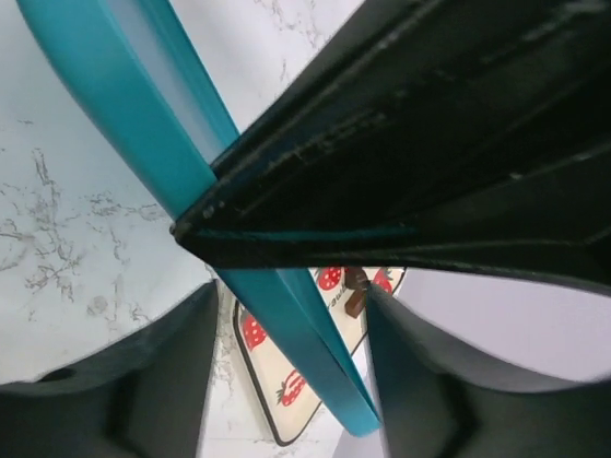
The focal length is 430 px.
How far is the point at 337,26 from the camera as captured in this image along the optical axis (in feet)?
1.27

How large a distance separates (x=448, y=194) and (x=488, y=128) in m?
0.01

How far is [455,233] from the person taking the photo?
81mm

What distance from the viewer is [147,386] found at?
8.1 cm

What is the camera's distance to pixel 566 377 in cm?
60.7

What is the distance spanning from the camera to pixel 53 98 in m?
0.20

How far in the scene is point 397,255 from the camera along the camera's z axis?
0.269 feet

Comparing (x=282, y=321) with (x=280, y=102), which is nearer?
(x=280, y=102)

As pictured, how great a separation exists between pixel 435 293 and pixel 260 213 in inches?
27.59

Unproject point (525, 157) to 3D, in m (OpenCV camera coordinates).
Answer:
(0.034, -0.011, 0.067)

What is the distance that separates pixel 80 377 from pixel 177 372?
0.03m

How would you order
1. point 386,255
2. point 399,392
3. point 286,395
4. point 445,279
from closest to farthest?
point 386,255
point 399,392
point 286,395
point 445,279

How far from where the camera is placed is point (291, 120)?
0.229 ft

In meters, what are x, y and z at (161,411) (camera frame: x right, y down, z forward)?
(-0.031, 0.039, 0.089)

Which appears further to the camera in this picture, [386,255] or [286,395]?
[286,395]

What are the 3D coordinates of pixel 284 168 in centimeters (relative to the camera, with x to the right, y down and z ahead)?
(-0.3, -0.9, 6.8)

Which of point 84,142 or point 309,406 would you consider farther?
point 309,406

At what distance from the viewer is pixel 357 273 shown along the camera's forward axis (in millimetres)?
521

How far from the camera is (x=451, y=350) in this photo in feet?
0.29

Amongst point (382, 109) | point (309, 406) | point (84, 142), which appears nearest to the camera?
point (382, 109)

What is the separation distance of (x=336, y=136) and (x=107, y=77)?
3.6 centimetres

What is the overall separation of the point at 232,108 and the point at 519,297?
570mm

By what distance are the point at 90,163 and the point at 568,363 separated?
0.67 m
